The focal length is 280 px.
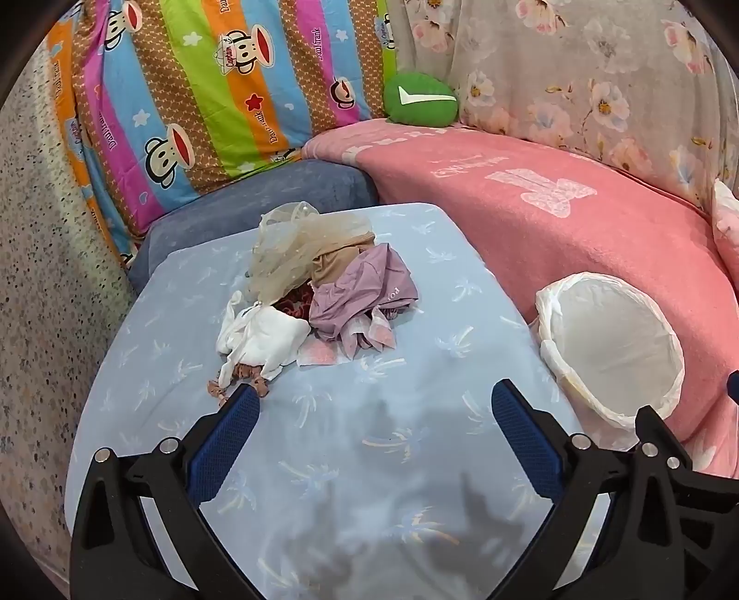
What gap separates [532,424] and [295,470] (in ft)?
0.698

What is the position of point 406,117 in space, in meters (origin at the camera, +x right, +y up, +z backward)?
(0.139, 0.847, -1.107)

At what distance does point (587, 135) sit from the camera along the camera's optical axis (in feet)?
2.215

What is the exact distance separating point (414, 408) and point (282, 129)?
109.0cm

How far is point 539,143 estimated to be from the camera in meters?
0.836

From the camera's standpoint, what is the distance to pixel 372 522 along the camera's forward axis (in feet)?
0.578

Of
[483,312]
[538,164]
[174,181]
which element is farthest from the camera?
[174,181]

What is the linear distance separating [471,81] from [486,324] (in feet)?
3.847

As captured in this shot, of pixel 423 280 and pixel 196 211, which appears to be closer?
pixel 423 280

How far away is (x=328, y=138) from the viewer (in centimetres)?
98.3

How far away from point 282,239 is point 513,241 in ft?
1.351

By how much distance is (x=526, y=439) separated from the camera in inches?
3.05

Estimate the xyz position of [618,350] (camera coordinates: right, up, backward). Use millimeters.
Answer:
(414, -83, -348)

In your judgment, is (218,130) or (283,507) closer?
(283,507)

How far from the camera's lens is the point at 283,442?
0.233 meters

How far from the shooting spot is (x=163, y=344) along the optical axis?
343 millimetres

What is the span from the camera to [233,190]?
2.849 feet

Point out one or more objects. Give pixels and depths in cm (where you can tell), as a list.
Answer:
- green cushion [420, 99]: 104.4 cm
- light blue table [369, 461]: 21.7 cm
- crumpled purple wrapper [364, 296]: 28.0 cm
- small brown scrap [257, 381]
- clear beige plastic bag [295, 245]
